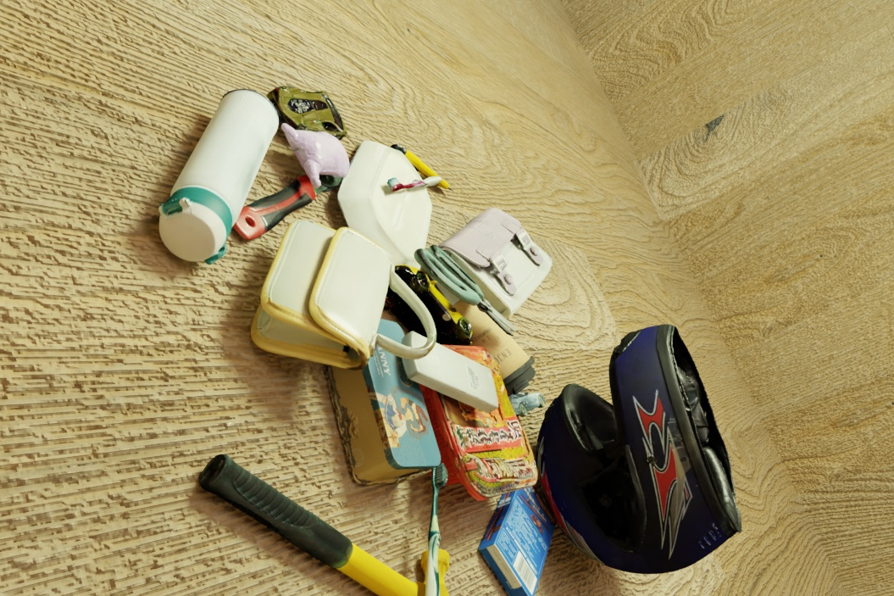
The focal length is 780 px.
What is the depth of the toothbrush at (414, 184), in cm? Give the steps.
Edges: (387, 185), (443, 182)
Actual size across the line of sight ≈ 8.0 cm
Apparent size = √((443 − 387)² + (185 − 182)²) = 56 px
Depth = focal length × actual size / apparent size = 780 × 8.0 / 56 = 111.4 cm
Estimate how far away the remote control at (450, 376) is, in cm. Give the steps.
Edges: (402, 359), (498, 404)
Actual size across the line of sight ≈ 11.7 cm
Apparent size = √((498 − 402)² + (404 − 359)²) = 106 px
Depth = focal length × actual size / apparent size = 780 × 11.7 / 106 = 86.1 cm
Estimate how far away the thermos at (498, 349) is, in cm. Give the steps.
Edges: (461, 301), (524, 389)
Actual size across the line of sight ≈ 14.6 cm
Apparent size = √((524 − 461)² + (389 − 301)²) = 108 px
Depth = focal length × actual size / apparent size = 780 × 14.6 / 108 = 105.4 cm
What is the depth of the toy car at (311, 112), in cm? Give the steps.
Edges: (268, 93), (346, 135)
Actual size across the line of sight ≈ 11.3 cm
Apparent size = √((346 − 268)² + (135 − 93)²) = 89 px
Depth = focal length × actual size / apparent size = 780 × 11.3 / 89 = 99.0 cm
